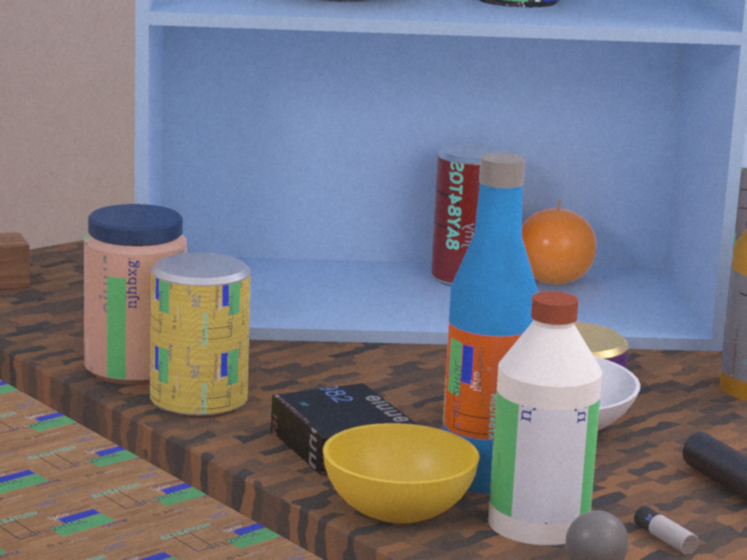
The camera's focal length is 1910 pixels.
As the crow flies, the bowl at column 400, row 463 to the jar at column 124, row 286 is 28 cm.
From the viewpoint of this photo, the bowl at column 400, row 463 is 132 cm away.
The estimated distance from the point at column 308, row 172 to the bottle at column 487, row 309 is 53 cm.
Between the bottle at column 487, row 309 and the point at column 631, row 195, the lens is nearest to the bottle at column 487, row 309.
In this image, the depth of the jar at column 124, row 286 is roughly 146 cm.
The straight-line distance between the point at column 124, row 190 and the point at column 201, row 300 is 261 cm.
